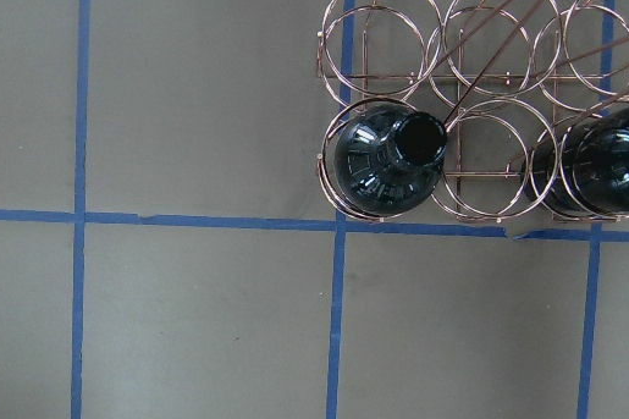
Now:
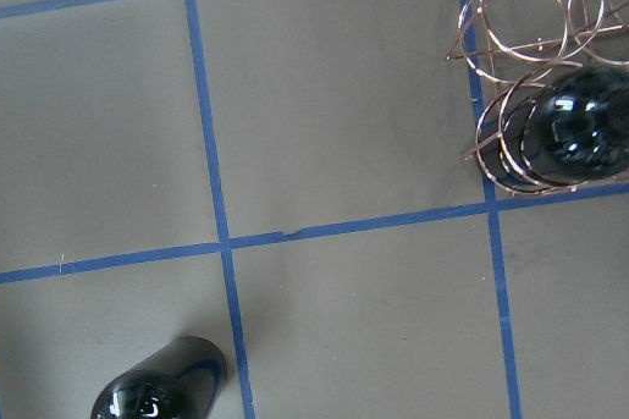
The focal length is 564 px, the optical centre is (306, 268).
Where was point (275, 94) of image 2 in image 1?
[152, 81]
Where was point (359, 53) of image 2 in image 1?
[239, 56]
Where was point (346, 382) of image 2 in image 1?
[174, 370]
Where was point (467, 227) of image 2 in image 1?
[314, 242]
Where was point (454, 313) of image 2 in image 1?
[288, 321]
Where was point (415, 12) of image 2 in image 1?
[299, 28]
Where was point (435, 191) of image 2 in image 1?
[289, 202]
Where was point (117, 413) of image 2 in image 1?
out of view
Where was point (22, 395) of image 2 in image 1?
out of view
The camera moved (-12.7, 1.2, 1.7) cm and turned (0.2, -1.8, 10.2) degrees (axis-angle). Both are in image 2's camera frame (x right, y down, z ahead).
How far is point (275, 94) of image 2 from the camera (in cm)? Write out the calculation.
Match in image 1: (152, 81)
Lens distortion: small
Corrected for the turn = (152, 81) rotated by (-0.2, 1.8, -10.2) degrees = (141, 113)
Shift in x = 141 - 275 = -134 px
Pixels from centre = 141 - 306 = -165 px
Depth = (focal length * move right - pixels from centre * move ahead) / shift = (564 * (-12.7) - (-165) * 1.7) / (-134) = (-7162.8 - (-280.5)) / (-134) = -6882.3 / (-134) = 51.4 cm
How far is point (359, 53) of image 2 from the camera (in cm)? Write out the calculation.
Match in image 1: (239, 56)
Lens distortion: small
Corrected for the turn = (239, 56) rotated by (-0.2, 1.8, -10.2) degrees = (221, 73)
Shift in x = 221 - 359 = -138 px
Pixels from centre = 221 - 306 = -85 px
Depth = (focal length * move right - pixels from centre * move ahead) / shift = (564 * (-12.7) - (-85) * 1.7) / (-138) = (-7162.8 - (-144.5)) / (-138) = -7018.3 / (-138) = 50.9 cm
